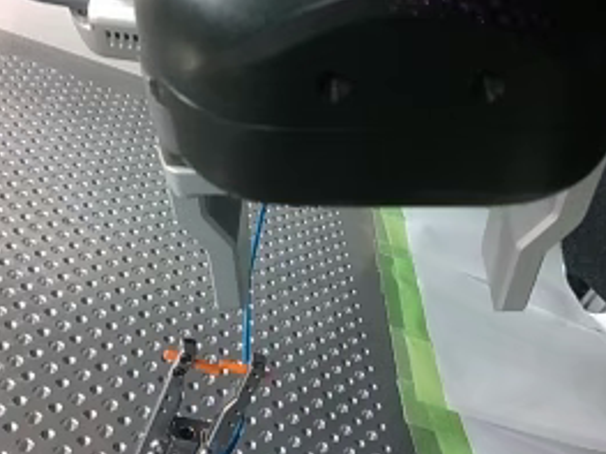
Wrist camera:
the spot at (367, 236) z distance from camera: 74 centimeters
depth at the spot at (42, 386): 42 centimeters
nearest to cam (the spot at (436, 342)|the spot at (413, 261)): the spot at (436, 342)
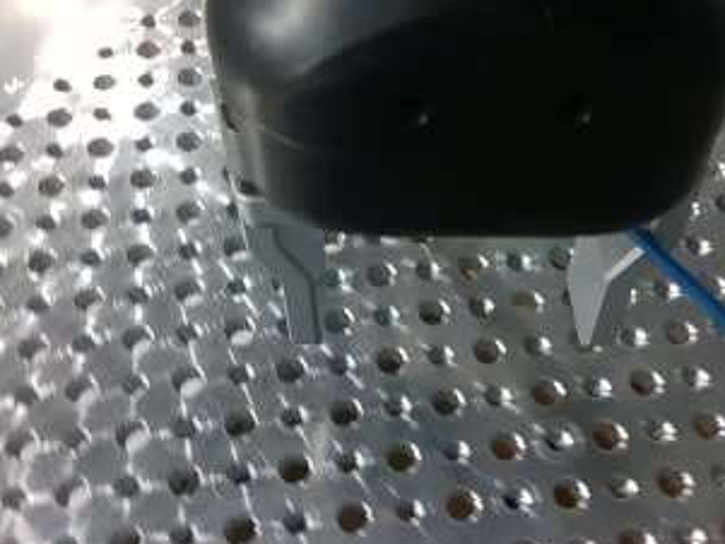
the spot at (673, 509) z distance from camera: 19 centimeters
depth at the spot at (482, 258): 22 centimeters
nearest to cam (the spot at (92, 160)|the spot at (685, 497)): the spot at (685, 497)
